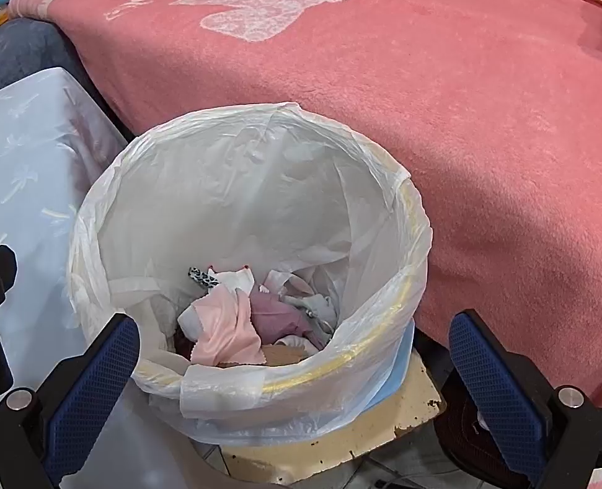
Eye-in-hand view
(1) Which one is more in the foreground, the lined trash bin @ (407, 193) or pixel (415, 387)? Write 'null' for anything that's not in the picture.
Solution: the lined trash bin @ (407, 193)
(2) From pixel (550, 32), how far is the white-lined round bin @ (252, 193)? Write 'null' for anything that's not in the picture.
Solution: 44.9 centimeters
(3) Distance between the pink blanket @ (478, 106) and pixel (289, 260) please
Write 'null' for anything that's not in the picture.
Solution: 27.4 centimeters
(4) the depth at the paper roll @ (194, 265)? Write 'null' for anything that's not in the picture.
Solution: null
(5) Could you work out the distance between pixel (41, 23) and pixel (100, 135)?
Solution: 49.0 centimeters
